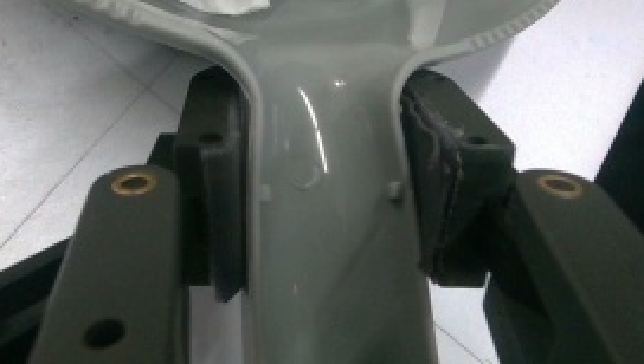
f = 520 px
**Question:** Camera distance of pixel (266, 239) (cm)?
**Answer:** ~8.6 centimeters

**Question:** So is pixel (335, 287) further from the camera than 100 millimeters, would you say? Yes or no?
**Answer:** no

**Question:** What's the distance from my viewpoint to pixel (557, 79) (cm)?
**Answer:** ~14.9 centimeters

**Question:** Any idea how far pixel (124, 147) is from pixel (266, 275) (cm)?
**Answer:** ~4.3 centimeters

